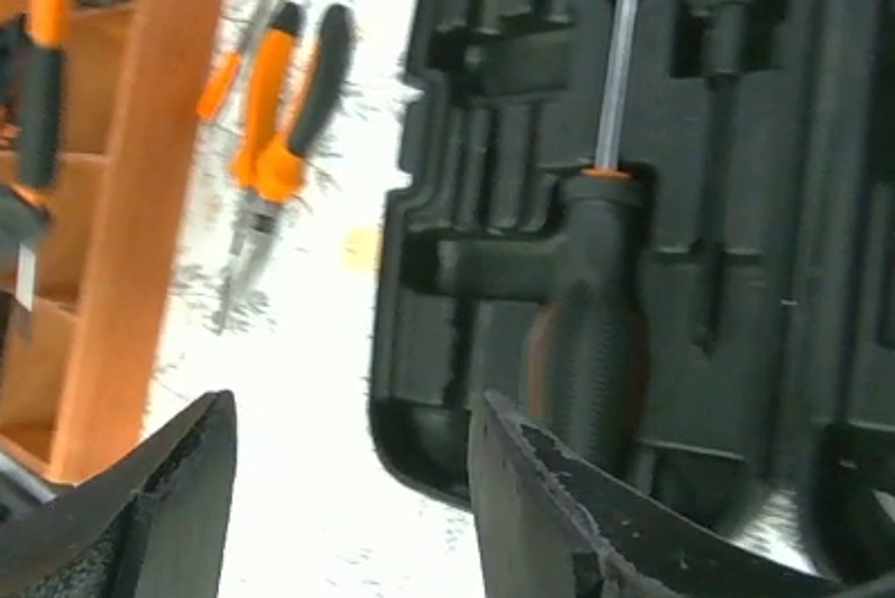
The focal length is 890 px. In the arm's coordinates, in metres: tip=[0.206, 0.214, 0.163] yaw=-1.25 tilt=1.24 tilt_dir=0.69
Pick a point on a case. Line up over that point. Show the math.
Case: pixel (884, 362)
Spot straight below the gripper: (722, 442)
Offset right in the image ≈ 0.046 m
Offset up in the image ≈ 0.016 m
Image right, in the arm's axes = (cos(yaw), sin(yaw)) = (cos(-1.25), sin(-1.25)) = (0.315, -0.949)
Image up, in the arm's axes = (-sin(yaw), cos(yaw)) = (0.949, 0.315)
Move = offset right · image right + offset up · image up = 0.046 · (0.315, -0.949) + 0.016 · (0.949, 0.315) = (0.030, -0.039) m
Goal = tip + move = (0.206, 0.214) + (0.030, -0.039) = (0.236, 0.175) m
Distance to move = √(0.030² + (-0.039)²) = 0.049 m
Lined up to begin with (within 0.02 m)? 0.049 ≥ 0.02, so no
